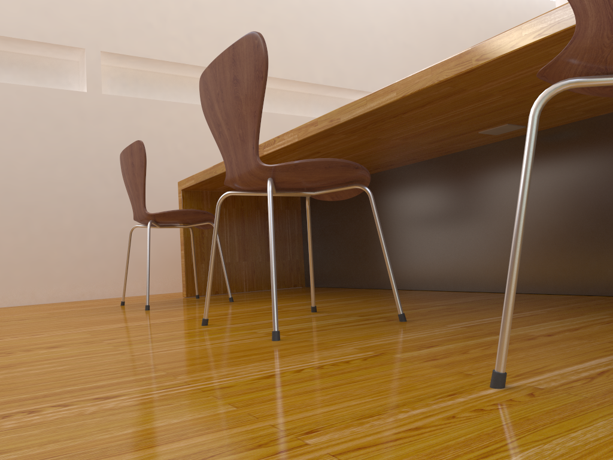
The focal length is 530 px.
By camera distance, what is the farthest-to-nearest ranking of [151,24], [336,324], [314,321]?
[151,24] → [314,321] → [336,324]

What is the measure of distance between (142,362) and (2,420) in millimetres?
331

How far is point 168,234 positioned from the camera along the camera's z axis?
3.30m

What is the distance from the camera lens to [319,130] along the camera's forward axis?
5.43ft

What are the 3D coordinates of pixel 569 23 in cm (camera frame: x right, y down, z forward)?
(48, -38, 96)

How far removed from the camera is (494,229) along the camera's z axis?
1.98m

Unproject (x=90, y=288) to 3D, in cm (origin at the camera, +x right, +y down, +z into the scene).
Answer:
(-123, 34, 303)

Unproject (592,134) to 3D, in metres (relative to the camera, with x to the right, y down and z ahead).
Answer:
(0.90, -0.30, 1.66)

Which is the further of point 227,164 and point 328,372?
point 227,164

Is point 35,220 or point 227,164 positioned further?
point 35,220

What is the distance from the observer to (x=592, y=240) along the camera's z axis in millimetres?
1669

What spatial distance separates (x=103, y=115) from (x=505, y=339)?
3000 millimetres

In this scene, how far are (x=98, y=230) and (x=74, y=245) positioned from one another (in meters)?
0.16

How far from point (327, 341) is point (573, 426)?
0.61 metres

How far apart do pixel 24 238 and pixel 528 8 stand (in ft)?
17.0

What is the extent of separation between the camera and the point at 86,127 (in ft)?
10.1

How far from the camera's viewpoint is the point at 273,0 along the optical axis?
3.84m

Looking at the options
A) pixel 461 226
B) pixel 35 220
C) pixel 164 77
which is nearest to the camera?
pixel 461 226

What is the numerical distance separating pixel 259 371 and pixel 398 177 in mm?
1734

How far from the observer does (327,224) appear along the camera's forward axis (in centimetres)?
291

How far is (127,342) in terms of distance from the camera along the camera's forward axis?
4.01 feet

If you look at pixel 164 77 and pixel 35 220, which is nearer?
pixel 35 220

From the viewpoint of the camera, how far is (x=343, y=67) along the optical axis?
413 cm
